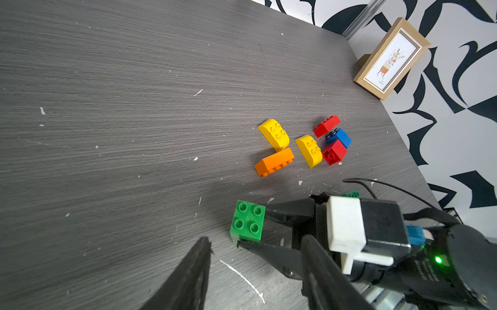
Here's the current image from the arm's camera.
How far must the end effector move forward until its tips are level with the green brick (metres)?
=> 0.061 meters
lateral offset of the green brick from the gripper fingers (metres)?
=> 0.005 meters left
